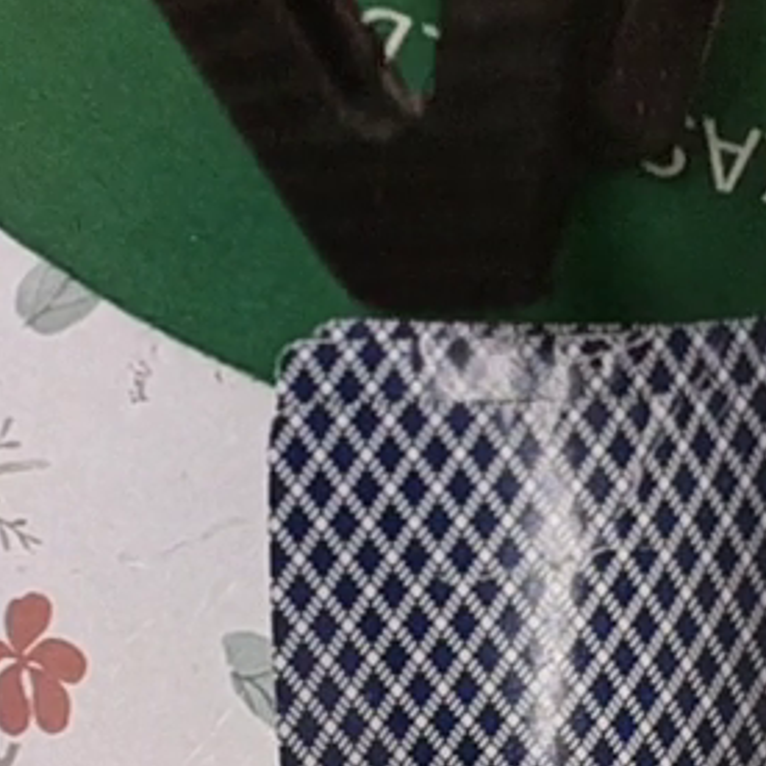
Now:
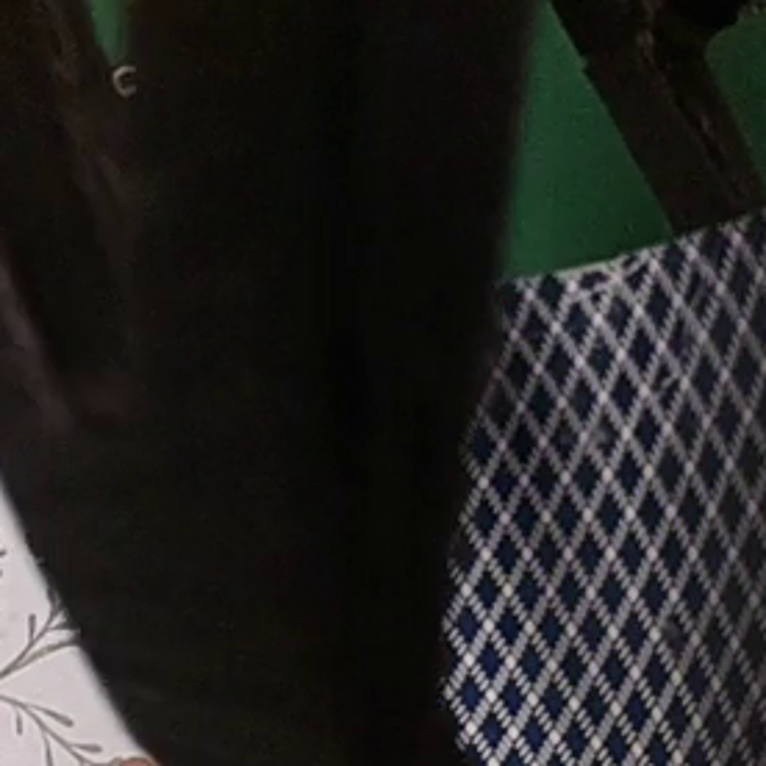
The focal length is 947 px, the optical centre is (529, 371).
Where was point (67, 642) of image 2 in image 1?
out of view
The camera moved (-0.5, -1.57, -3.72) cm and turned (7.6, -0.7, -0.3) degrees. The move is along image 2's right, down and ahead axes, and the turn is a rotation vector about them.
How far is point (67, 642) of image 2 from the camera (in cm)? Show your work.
Same point in image 1: out of view, so can't triangulate
Depth ≈ 14.7 cm
